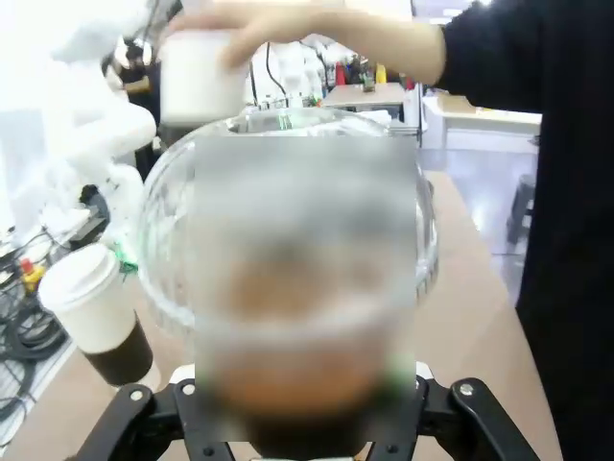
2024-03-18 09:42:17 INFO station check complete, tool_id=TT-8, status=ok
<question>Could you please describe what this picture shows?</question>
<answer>A clear, round-rimmed container, partly blurred, is in front of a gripper above a brown tabletop, while a person in dark clothing holds a whitish object behind it and a lidded cup and cables sit to the left.</answer>
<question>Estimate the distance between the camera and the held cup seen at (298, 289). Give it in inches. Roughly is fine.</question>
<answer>3 inches.</answer>
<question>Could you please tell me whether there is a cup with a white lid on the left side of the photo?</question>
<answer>Yes, there is.</answer>
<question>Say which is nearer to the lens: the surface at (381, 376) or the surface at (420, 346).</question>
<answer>The surface at (381, 376).</answer>
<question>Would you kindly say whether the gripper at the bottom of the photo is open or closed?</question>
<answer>The gripper appears to be open, with its two sides apart around a clear container.</answer>
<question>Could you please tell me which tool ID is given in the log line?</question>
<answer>The tool ID in the log line is TT-8.</answer>
